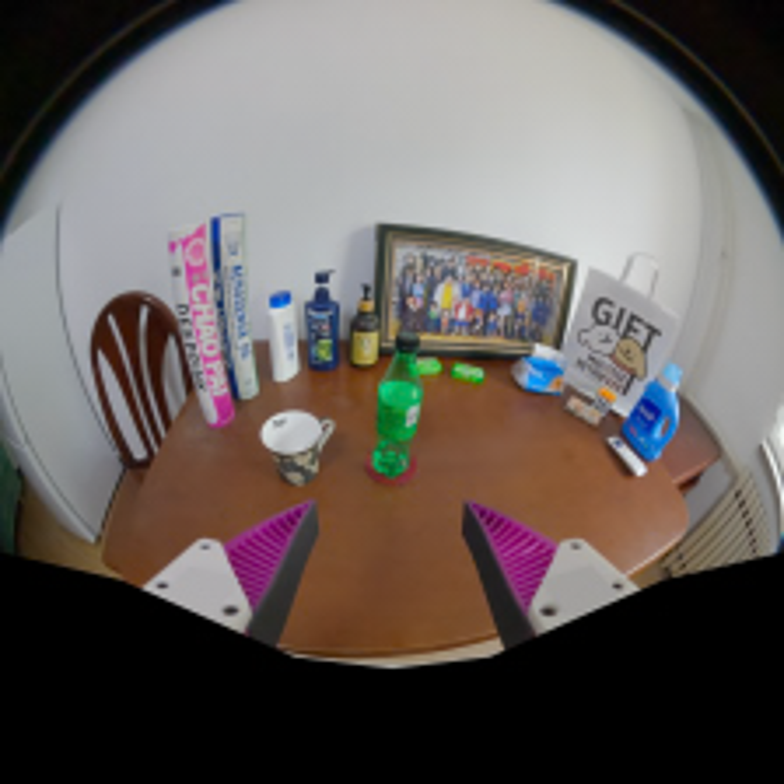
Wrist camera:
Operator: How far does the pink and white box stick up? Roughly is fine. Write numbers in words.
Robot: thirty-eight centimetres
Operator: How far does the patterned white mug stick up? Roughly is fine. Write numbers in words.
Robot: nine centimetres
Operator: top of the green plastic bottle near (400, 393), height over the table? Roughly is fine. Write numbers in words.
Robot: twenty-four centimetres
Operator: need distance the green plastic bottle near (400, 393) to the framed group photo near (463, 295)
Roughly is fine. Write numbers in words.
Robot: fifty-one centimetres
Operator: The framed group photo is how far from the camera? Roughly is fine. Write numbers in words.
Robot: eighty centimetres
